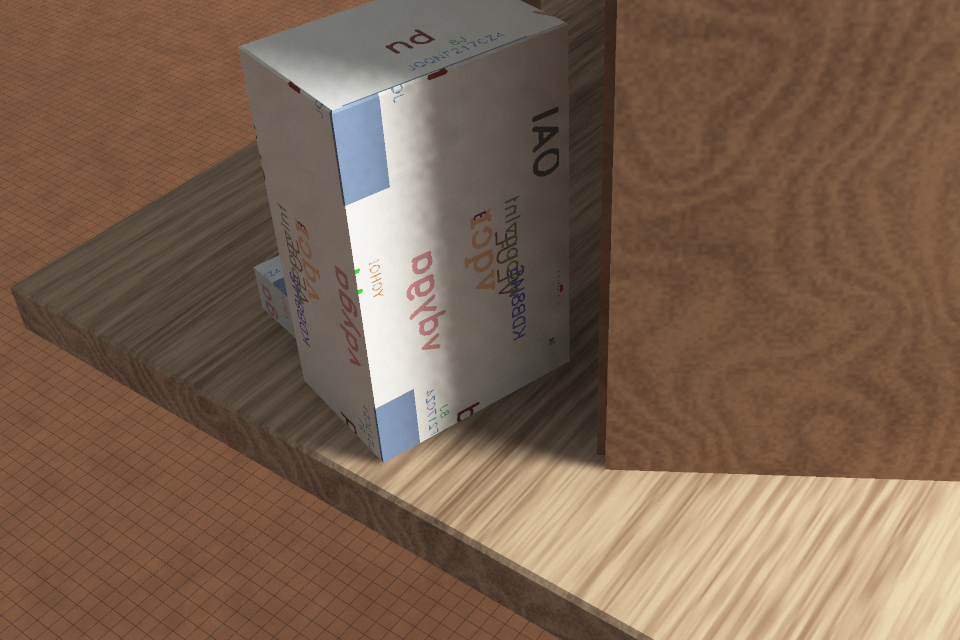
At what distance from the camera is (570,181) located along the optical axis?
2.048ft

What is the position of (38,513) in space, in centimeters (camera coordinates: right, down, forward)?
(-65.5, 28.7, 169.5)

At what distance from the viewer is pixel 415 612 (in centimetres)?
152.3

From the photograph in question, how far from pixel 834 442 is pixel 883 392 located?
0.098 feet

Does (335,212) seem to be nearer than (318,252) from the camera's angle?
Yes

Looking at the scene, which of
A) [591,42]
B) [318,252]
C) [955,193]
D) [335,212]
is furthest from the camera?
[591,42]

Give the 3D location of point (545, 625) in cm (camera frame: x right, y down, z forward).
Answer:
(2.5, 11.5, 43.0)

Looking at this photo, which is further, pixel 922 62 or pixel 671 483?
pixel 671 483

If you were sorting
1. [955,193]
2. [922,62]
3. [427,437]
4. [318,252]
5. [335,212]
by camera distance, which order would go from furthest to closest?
[427,437]
[318,252]
[335,212]
[955,193]
[922,62]

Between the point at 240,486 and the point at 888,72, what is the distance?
1495mm

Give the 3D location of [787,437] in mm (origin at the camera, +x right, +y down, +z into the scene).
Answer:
(117, 45, 436)

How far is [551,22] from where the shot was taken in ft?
1.34

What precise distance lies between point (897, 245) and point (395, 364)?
18.6 centimetres

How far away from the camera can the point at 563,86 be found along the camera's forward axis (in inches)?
16.58

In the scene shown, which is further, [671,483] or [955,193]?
[671,483]

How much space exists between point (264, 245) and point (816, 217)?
12.23 inches

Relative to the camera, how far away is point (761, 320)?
40.2 cm

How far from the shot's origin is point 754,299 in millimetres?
397

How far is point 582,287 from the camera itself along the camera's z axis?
55.0 cm

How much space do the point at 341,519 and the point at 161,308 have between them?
114.2 centimetres

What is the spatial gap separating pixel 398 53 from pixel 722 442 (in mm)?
191

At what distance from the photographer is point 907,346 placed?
40.3 centimetres

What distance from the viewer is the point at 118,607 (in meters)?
1.55
